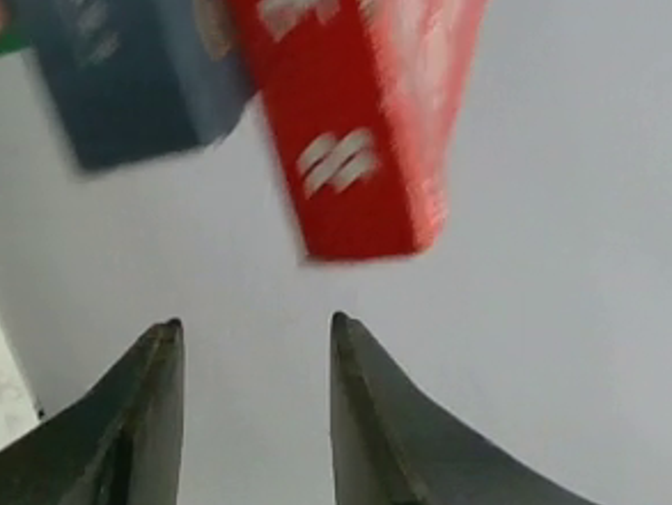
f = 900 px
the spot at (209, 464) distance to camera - 93.0 centimetres.
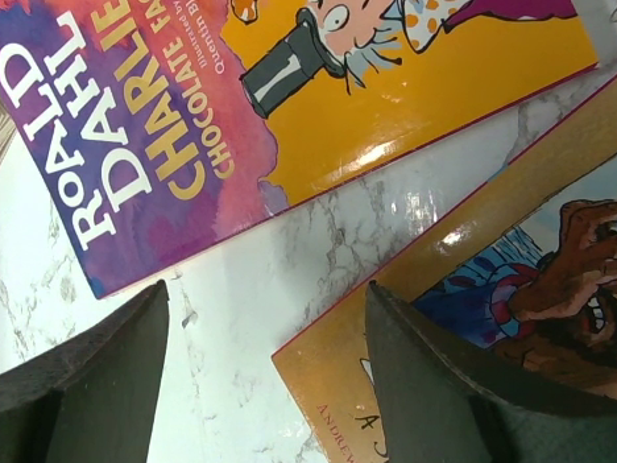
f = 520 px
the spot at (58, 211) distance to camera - 21.3 centimetres.
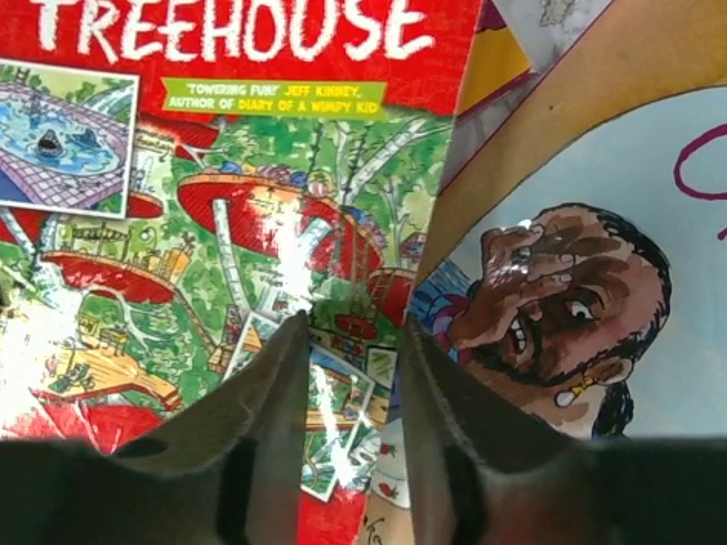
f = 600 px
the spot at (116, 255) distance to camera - 15.4 centimetres.
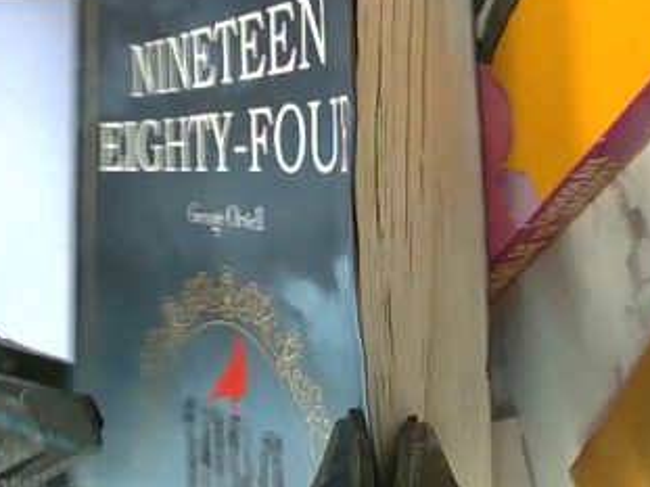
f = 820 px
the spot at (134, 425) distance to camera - 22.1 centimetres.
